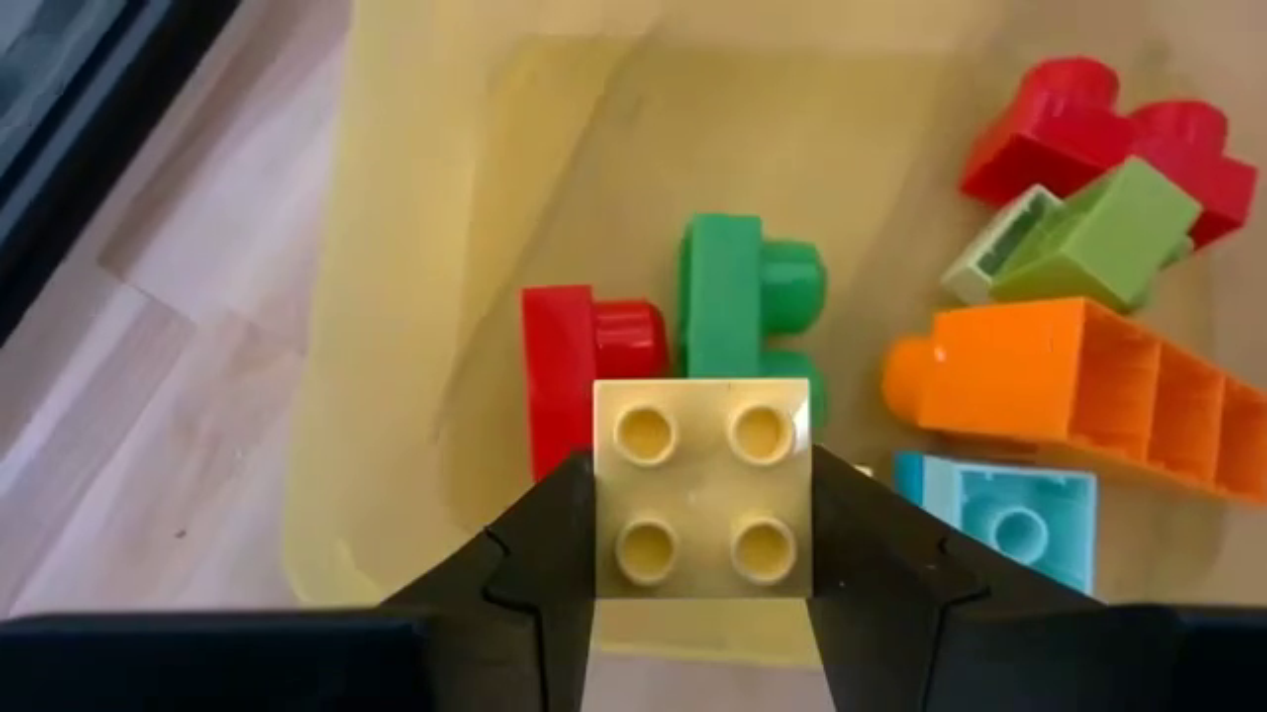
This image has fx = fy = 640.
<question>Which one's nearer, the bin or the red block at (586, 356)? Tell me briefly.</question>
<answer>That would be the red block.</answer>
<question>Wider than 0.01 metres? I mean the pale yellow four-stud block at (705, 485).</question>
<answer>yep</answer>
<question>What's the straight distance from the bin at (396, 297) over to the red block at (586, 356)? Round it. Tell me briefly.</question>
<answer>Looks like 0.08 metres.</answer>
